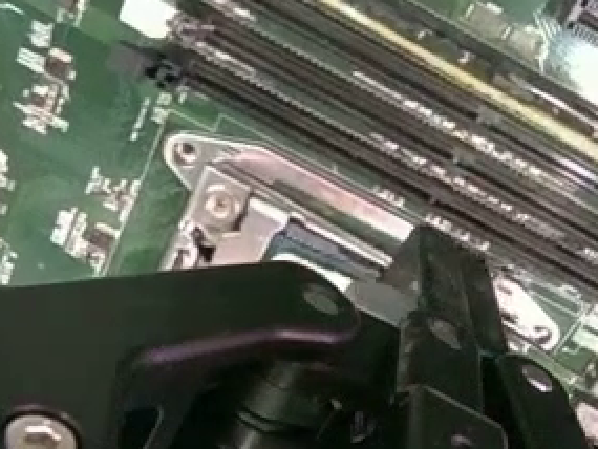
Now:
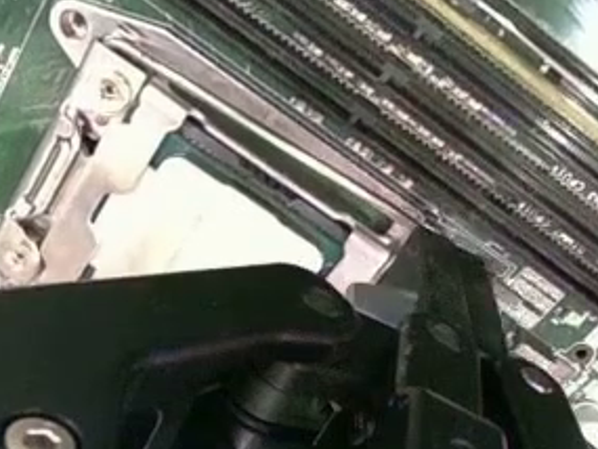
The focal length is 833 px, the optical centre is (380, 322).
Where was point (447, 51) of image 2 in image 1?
[506, 130]
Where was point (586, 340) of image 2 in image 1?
out of view
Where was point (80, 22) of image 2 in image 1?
[189, 151]
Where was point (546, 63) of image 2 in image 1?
[596, 130]
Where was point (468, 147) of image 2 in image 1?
[534, 208]
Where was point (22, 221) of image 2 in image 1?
hidden
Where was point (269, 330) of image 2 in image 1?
on the gripper
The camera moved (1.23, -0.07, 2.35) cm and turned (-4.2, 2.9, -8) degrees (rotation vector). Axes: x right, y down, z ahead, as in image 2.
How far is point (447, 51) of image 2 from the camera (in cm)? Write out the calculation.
Match in image 1: (506, 130)
Lens distortion: small
Without the rotation = (506, 130) rotated by (4.2, -2.9, 8) degrees = (495, 83)
Shift in x = 495 − 447 = 48 px
Pixels from centre = 495 − 380 = 115 px
Depth = (focal length × move right − pixels from centre × move ahead) / shift = (833 × 1.23 − 115 × 2.35) / 48 = (1024.59 − 270.25) / 48 = 754.34 / 48 = 15.7 cm
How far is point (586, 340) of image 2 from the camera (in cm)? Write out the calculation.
Match in image 1: out of view, so can't triangulate
Depth by eye ≈ 19.0 cm
